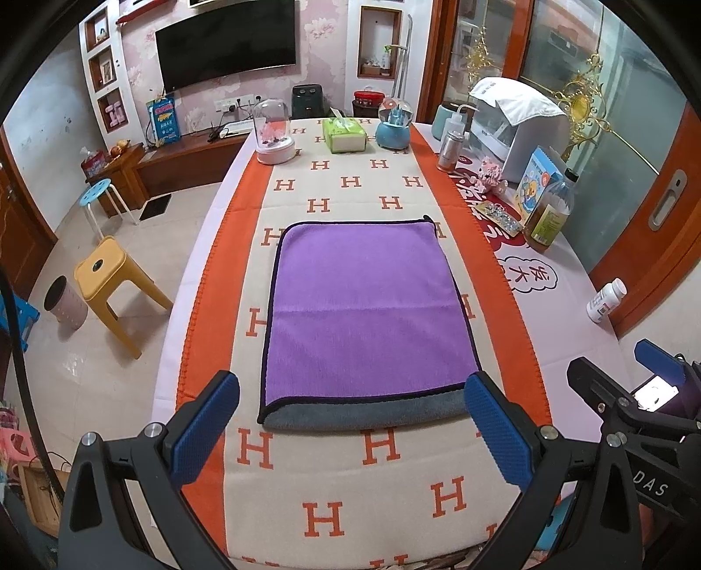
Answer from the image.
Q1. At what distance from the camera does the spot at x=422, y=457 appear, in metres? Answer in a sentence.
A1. The camera is separated from the spot at x=422, y=457 by 0.276 metres.

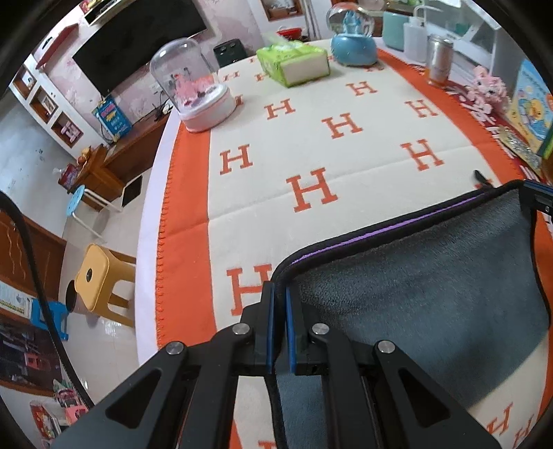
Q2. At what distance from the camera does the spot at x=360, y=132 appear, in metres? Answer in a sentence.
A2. The camera is separated from the spot at x=360, y=132 by 0.233 metres.

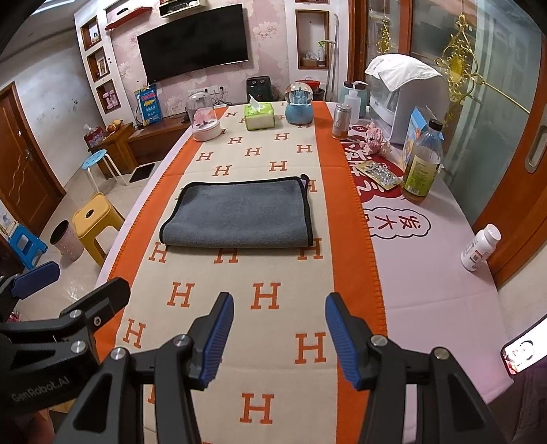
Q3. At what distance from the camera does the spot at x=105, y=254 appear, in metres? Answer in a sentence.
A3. The camera is separated from the spot at x=105, y=254 by 1.373 metres.

